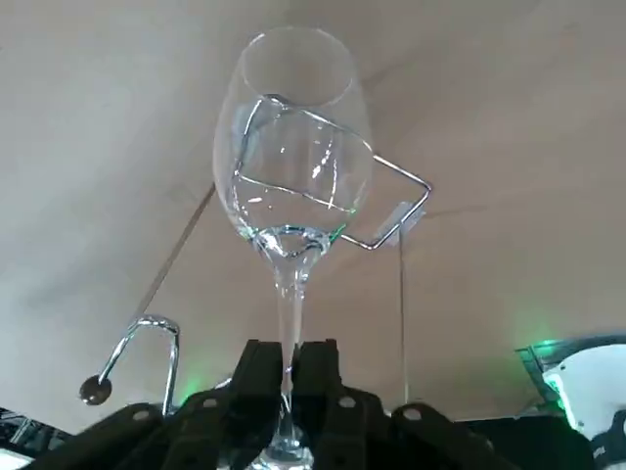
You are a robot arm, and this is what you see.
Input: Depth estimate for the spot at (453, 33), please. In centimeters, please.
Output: 29.0
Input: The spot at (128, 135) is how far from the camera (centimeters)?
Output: 40.2
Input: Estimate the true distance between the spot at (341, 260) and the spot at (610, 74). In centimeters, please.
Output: 32.3
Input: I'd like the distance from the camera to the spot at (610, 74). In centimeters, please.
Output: 29.4
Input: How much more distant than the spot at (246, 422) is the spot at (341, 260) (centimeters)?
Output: 38.6
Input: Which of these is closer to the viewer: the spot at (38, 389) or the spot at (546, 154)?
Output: spot at (546, 154)
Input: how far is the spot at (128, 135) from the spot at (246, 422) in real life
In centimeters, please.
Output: 38.1
